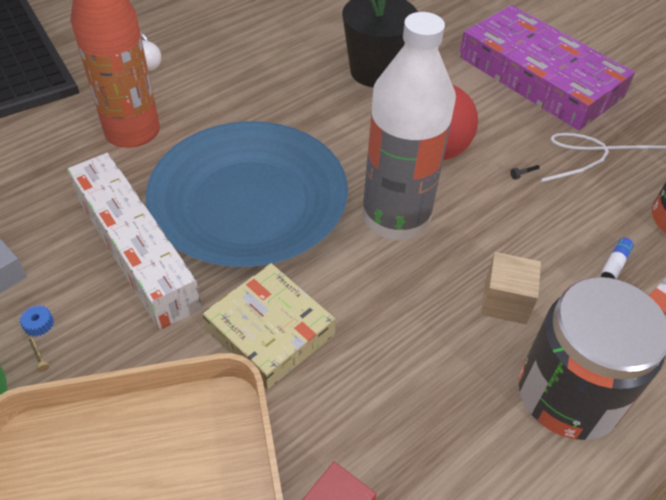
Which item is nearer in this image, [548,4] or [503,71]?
[503,71]

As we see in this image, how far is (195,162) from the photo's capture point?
2.347 ft

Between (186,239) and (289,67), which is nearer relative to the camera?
(186,239)

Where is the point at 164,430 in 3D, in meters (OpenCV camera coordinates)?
(-0.130, 0.139, 0.541)

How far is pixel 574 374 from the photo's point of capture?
0.48m

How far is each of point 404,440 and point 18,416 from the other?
30.1 cm

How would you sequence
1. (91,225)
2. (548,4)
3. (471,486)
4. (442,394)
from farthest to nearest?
(548,4)
(91,225)
(442,394)
(471,486)

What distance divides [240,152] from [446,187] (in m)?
0.22

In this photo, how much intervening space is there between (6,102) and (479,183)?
51.7cm

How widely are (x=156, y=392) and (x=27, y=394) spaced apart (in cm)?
9.5

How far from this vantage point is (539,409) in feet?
1.78

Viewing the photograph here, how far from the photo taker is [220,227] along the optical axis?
0.67 metres

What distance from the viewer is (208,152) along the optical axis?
0.72 meters

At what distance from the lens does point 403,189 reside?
0.62m

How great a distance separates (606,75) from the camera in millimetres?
786

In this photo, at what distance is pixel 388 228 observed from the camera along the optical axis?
2.174ft

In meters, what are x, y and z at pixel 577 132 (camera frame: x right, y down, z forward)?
(0.272, -0.130, 0.779)
